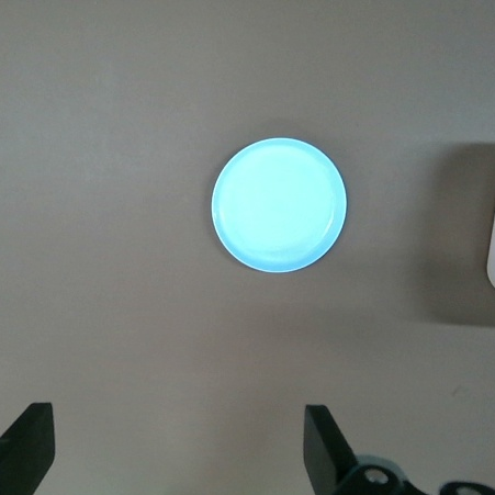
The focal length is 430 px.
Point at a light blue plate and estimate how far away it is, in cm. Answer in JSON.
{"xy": [279, 198], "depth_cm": 60.1}
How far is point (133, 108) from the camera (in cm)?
60.0
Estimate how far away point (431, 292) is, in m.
0.617
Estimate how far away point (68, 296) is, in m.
0.652
